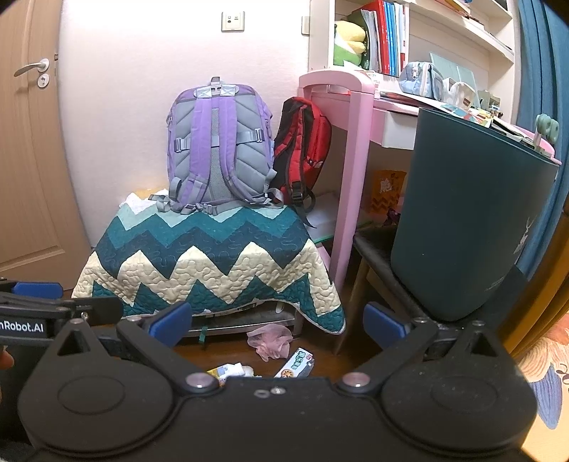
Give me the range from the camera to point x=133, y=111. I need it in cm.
80.0 centimeters
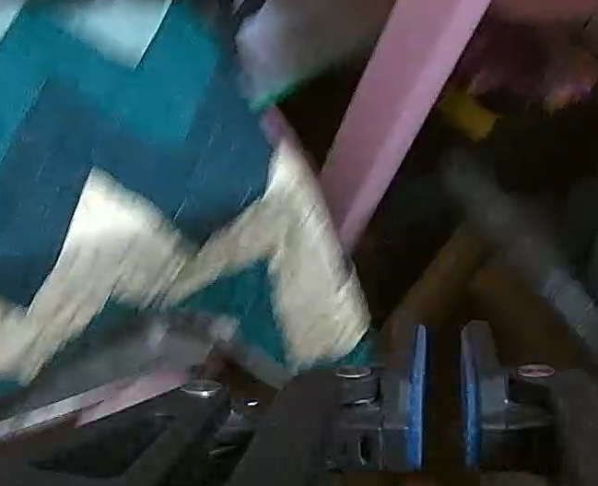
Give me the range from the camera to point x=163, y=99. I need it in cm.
51.8 centimeters
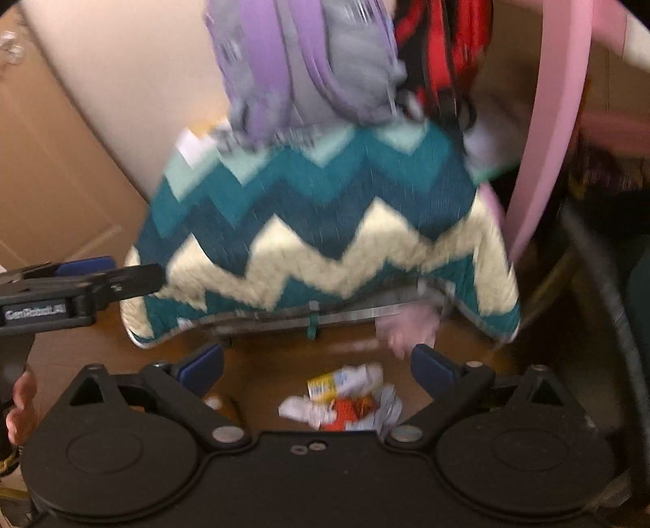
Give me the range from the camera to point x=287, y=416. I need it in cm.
66.0 centimeters
